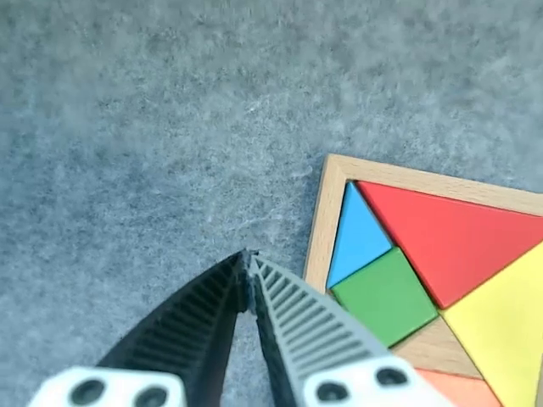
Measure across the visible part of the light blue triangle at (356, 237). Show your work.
Real span ≈ 2.5 cm
Edge pixels: (337, 234), (392, 244)
Span in pixels = √((392 − 337)² + (244 − 234)²) = 56 px
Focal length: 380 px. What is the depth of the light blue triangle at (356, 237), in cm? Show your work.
Depth = focal length × real span ÷ span in pixels = 380 × 2.5 ÷ 56 = 17.0 cm
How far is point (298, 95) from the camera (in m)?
0.178
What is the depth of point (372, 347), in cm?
8.3
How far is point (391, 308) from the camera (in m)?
0.167
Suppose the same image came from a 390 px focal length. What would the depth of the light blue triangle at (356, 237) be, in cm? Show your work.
Depth = focal length × real span ÷ span in pixels = 390 × 2.5 ÷ 56 = 17.4 cm
